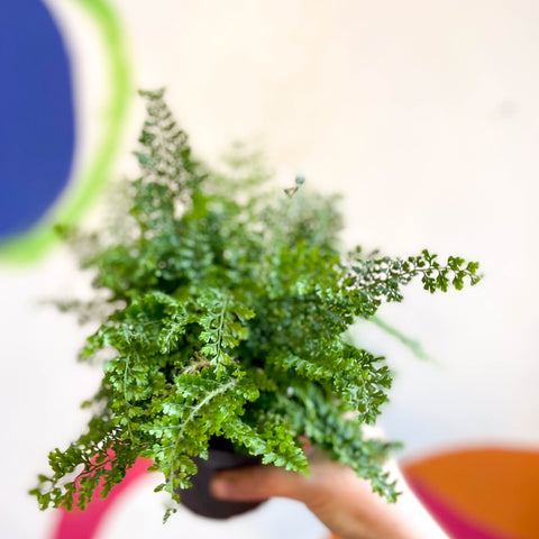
For this image, determine the depth of the black plant pot. [millimeters] No need to be exact. Answer: 693 mm
How far are the black plant pot @ (206, 476) and the potted fern @ (230, 330) from each other (millimeters)? No need to be exact. Answer: 168 mm
Quick check: width of the potted fern (millimeters)? No need to be exact. Answer: 306 mm
What's the distance to the potted fern from the camera position (millimeters)? No need to be exact. Answer: 595 mm
